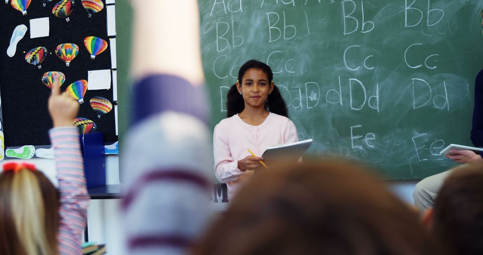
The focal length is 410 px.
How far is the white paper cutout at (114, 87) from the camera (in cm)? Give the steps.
Edge pixels: (114, 70), (115, 101)
Actual span ~ 25.2 cm
Span in pixels = sqrt((115 - 114)**2 + (101 - 70)**2) = 31 px
Depth = focal length * actual span / span in pixels = 410 * 25.2 / 31 = 333.3 cm
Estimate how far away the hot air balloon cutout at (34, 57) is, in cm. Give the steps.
Edge pixels: (42, 46), (33, 65)
Actual span ~ 17.7 cm
Span in pixels = sqrt((42 - 33)**2 + (65 - 46)**2) = 21 px
Depth = focal length * actual span / span in pixels = 410 * 17.7 / 21 = 345.6 cm
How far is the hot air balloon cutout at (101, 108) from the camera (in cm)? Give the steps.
Edge pixels: (95, 96), (106, 113)
Actual span ~ 16.6 cm
Span in pixels = sqrt((106 - 95)**2 + (113 - 96)**2) = 20 px
Depth = focal length * actual span / span in pixels = 410 * 16.6 / 20 = 340.3 cm
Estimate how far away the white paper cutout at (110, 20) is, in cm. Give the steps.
Edge pixels: (110, 5), (111, 36)
Actual span ~ 25.0 cm
Span in pixels = sqrt((111 - 110)**2 + (36 - 5)**2) = 31 px
Depth = focal length * actual span / span in pixels = 410 * 25.0 / 31 = 330.6 cm
